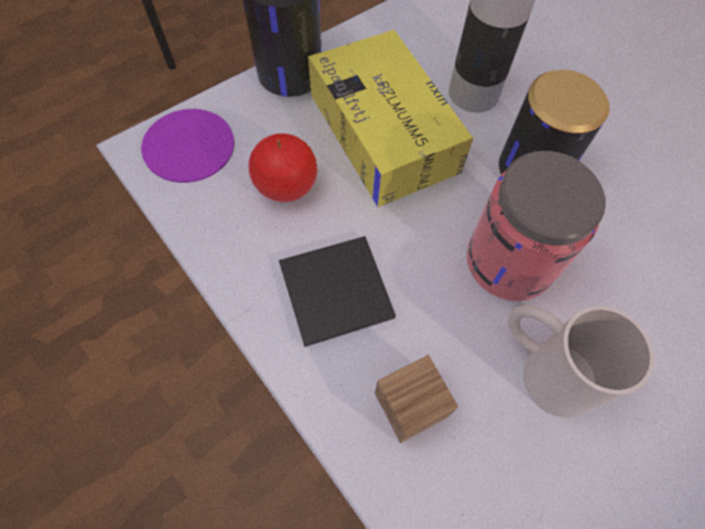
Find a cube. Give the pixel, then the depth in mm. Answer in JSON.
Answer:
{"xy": [414, 398], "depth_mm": 400}

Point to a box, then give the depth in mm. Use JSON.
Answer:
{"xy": [388, 116], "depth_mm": 507}

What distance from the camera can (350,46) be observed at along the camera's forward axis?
54.8cm

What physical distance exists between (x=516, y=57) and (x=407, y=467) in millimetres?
493

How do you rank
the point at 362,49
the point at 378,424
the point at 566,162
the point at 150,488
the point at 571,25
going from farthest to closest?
1. the point at 150,488
2. the point at 571,25
3. the point at 362,49
4. the point at 378,424
5. the point at 566,162

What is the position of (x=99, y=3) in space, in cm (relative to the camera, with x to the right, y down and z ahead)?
(-90.1, -93.3, 190.4)

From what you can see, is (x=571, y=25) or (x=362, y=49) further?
(x=571, y=25)

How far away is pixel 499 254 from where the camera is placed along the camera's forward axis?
1.398 feet

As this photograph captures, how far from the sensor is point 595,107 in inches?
17.69

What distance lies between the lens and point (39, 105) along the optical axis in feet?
5.561

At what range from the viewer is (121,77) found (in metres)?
1.752

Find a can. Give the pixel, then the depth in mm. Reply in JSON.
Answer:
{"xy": [556, 117], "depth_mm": 444}

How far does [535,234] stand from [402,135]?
0.178 m

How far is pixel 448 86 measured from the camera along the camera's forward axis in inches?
23.79

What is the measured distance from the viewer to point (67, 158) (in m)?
1.607

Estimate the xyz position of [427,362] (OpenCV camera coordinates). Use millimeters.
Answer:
(61, 78, 412)

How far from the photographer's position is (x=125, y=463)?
1.232 meters

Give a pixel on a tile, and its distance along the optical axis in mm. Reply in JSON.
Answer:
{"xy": [336, 290], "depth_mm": 480}

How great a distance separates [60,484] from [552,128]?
1.293 m

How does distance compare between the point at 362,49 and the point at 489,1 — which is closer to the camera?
the point at 489,1

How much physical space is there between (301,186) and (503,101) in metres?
0.272
